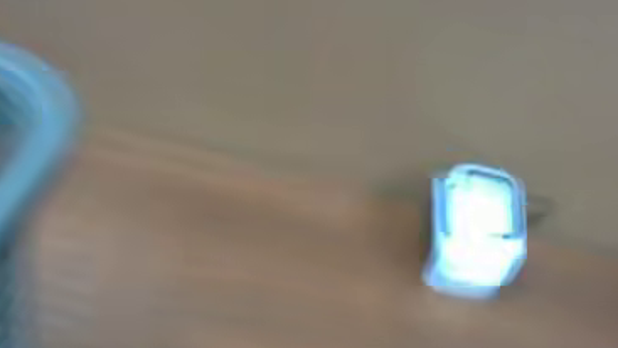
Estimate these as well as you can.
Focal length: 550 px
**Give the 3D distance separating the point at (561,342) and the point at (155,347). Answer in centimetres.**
45.7 centimetres

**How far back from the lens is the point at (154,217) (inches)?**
24.3 inches

